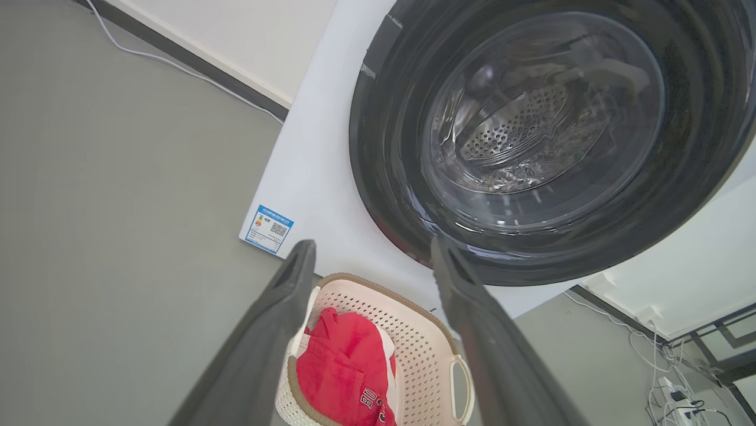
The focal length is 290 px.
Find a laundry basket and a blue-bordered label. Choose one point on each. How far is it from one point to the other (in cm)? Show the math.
Laundry basket: pixel (426, 354), depth: about 55.7 cm
Blue-bordered label: pixel (271, 225), depth: about 56.5 cm
Offset in the image plane: about 39.4 cm
Depth offset = 56.5 - 55.7 = 0.8 cm
Distance = sqrt(offset in the image plane^2 + depth offset^2) = sqrt(39.4^2 + 0.8^2) = 39.4 cm
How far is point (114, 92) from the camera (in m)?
0.73
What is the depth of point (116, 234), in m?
0.51
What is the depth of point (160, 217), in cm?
57.5
